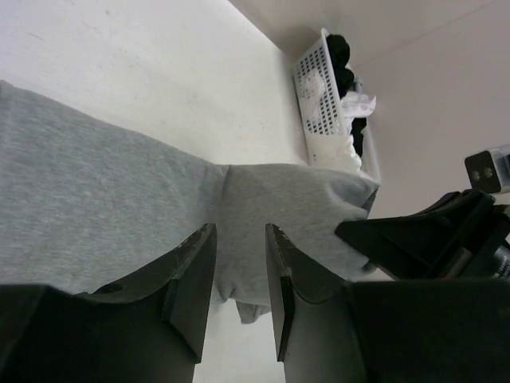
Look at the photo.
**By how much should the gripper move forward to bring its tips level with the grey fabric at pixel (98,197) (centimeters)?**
8.4

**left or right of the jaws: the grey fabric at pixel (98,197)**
left

